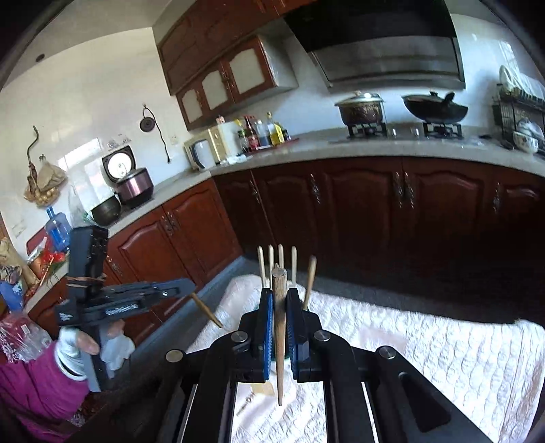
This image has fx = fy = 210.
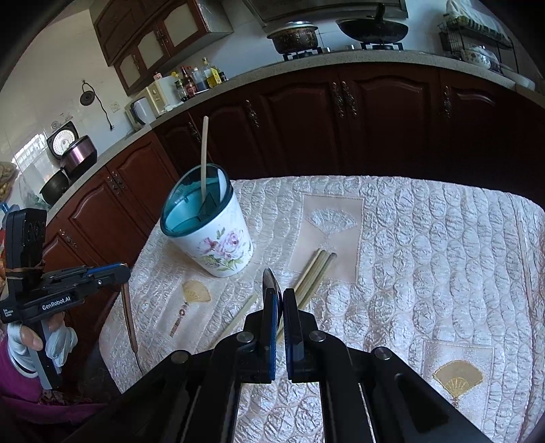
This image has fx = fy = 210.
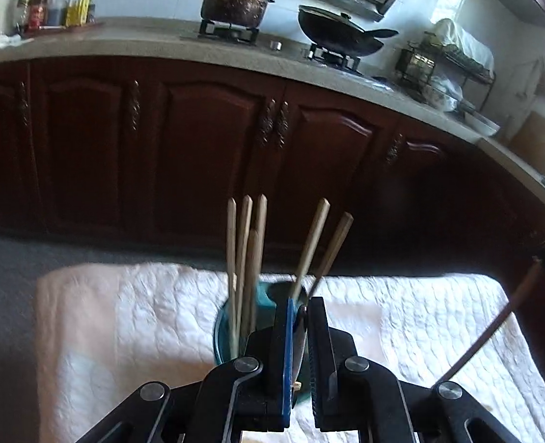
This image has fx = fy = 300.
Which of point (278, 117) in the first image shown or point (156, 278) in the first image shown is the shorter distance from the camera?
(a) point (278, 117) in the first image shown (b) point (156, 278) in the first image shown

b

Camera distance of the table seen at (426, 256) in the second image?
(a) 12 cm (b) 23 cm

b

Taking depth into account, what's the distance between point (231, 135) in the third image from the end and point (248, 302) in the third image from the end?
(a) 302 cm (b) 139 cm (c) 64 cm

b

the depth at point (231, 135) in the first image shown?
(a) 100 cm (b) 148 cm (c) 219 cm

b

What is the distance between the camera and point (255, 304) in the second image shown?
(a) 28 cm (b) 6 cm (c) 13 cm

a

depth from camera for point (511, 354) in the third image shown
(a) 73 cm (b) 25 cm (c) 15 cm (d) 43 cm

d

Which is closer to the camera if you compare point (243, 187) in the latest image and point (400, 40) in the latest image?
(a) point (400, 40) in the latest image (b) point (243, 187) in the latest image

b

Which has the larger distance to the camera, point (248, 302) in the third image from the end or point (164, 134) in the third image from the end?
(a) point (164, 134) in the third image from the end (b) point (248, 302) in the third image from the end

a

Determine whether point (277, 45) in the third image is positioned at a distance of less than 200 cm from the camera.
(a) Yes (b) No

a

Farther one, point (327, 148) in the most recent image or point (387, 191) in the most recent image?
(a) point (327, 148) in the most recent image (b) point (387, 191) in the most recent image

b

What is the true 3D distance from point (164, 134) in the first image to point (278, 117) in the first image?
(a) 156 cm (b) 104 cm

b

